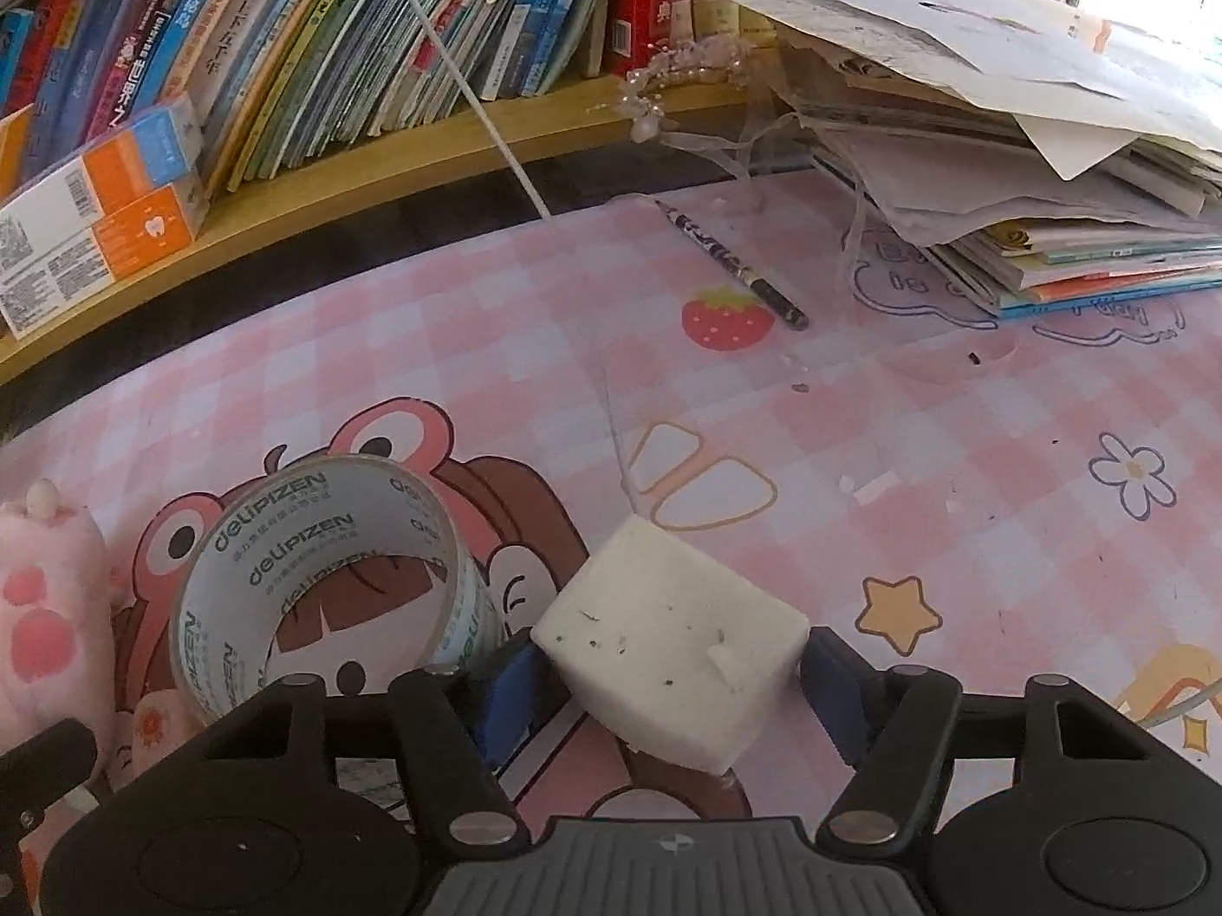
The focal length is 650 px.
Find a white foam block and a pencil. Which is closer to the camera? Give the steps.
White foam block: at (661, 642), depth ≈ 12.8 cm
Pencil: at (763, 290), depth ≈ 26.6 cm
Comparison: 12.8 < 26.6
Answer: white foam block
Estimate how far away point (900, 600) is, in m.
0.18
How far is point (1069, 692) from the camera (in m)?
0.08
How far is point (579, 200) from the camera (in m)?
0.35
